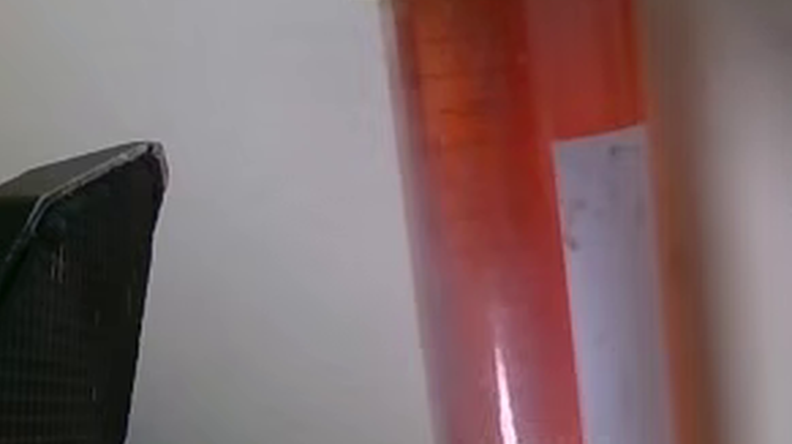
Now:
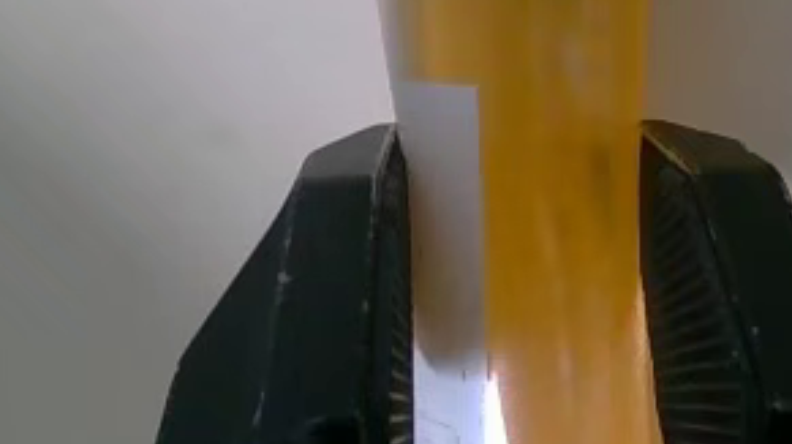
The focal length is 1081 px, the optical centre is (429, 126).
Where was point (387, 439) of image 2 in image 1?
on the gripper
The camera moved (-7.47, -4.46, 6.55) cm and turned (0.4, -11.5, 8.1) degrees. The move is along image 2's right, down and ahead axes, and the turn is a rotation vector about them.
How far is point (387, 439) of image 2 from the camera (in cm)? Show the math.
In image 1: it moves with the camera, so can't triangulate
Depth ≈ 6.8 cm
